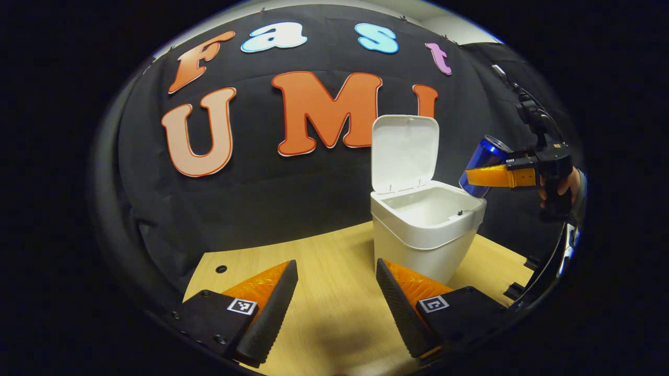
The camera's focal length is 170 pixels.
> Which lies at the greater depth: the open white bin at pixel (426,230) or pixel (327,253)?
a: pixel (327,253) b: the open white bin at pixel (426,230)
a: pixel (327,253)
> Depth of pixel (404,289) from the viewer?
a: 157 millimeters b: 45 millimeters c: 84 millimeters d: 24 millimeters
c: 84 millimeters
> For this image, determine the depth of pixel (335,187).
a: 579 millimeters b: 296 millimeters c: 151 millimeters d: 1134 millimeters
a: 579 millimeters
